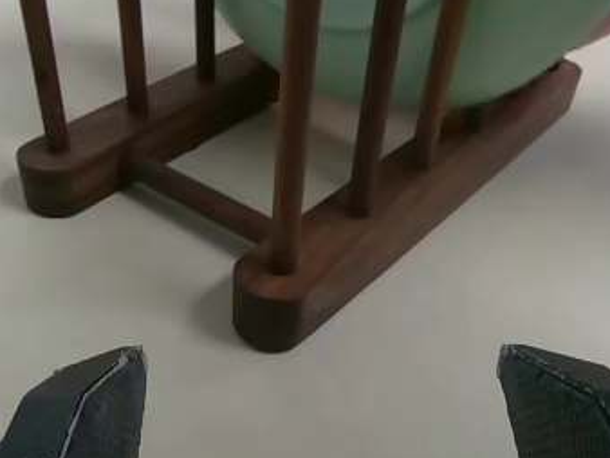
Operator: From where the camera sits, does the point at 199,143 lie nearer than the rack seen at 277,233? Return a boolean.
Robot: false
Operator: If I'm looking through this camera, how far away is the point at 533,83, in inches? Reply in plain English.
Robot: From where the picture was taken, the point at 533,83 is about 11.8 in away.
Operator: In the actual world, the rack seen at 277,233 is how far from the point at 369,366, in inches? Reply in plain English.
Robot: The straight-line distance between the rack seen at 277,233 and the point at 369,366 is 1.7 in.
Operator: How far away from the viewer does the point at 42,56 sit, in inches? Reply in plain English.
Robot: The distance from the camera to the point at 42,56 is 8.7 in.
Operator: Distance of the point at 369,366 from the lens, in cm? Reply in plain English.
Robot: The point at 369,366 lies at roughly 19.3 cm from the camera.
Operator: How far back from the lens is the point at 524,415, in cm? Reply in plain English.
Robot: Seen from the camera, the point at 524,415 lies at a depth of 9.8 cm.
